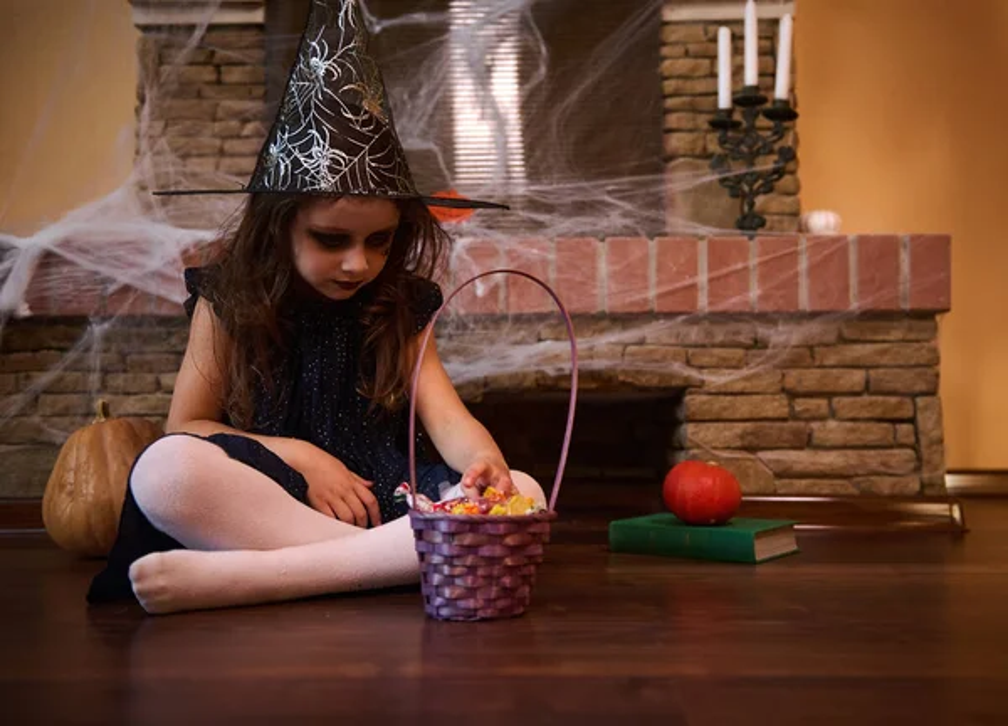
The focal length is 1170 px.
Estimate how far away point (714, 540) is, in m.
1.86
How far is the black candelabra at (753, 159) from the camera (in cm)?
261.5
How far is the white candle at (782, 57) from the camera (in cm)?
256.6
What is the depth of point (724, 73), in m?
2.56
